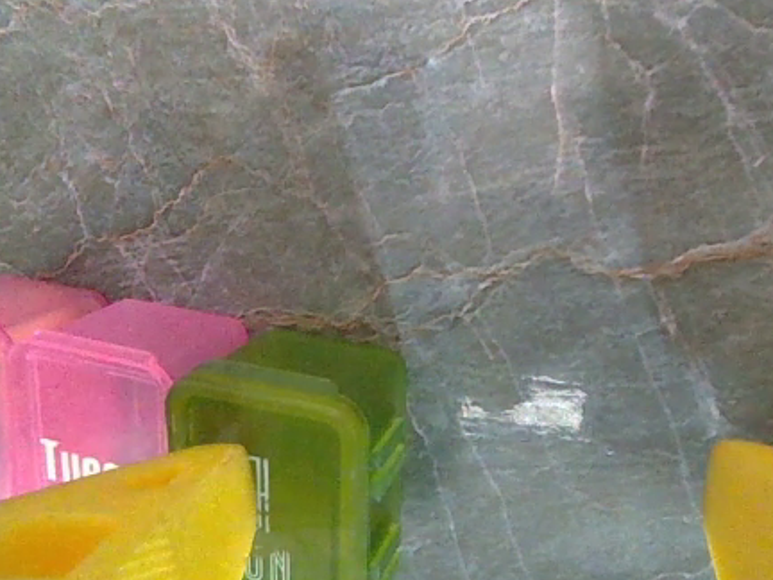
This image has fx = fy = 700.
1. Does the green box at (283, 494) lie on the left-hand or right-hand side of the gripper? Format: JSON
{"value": "left"}
